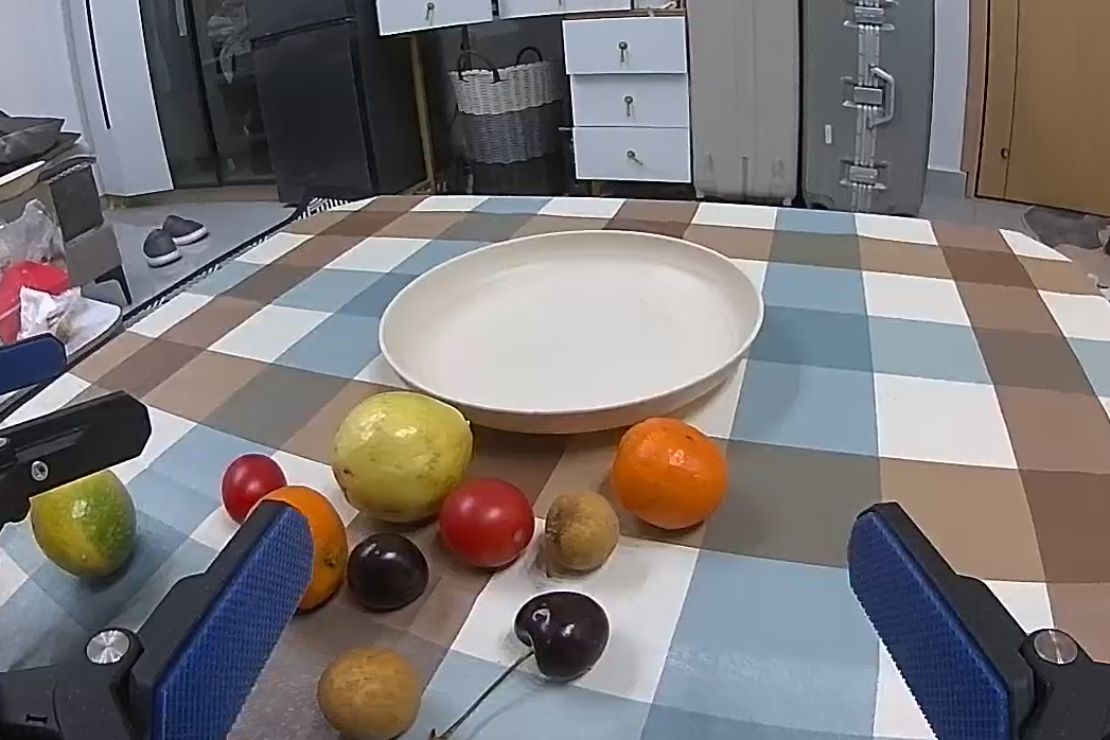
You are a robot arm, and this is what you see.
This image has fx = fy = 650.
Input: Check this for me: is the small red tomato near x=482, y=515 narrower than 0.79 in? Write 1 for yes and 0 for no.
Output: 0
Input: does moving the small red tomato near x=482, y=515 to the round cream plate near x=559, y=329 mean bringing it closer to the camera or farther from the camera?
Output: farther
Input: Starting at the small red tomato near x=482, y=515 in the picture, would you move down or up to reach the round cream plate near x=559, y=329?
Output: up
